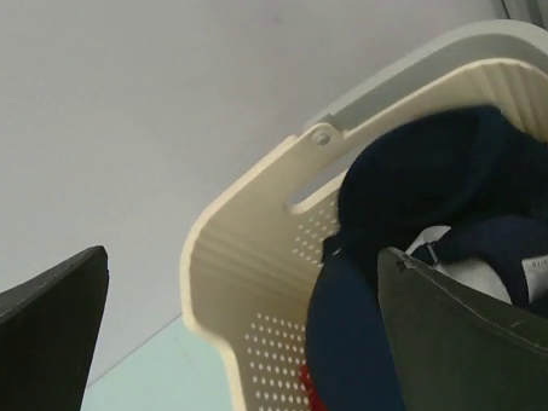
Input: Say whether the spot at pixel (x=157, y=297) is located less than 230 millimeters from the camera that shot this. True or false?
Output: False.
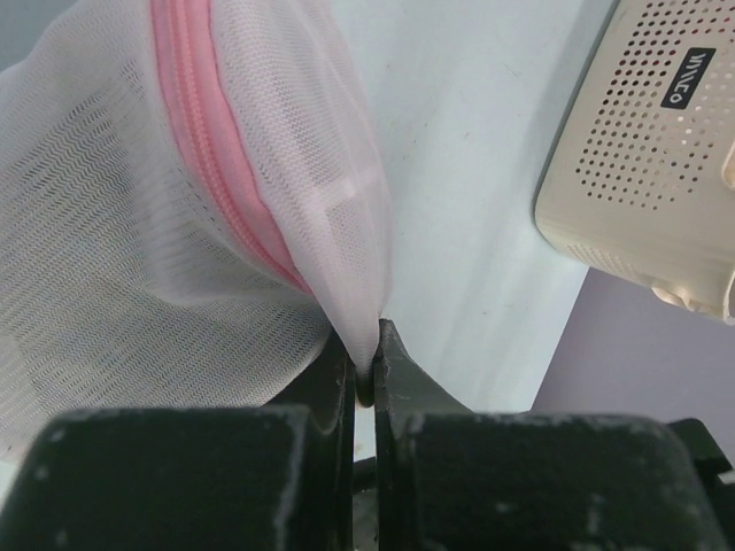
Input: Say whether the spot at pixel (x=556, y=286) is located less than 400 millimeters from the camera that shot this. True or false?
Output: False.
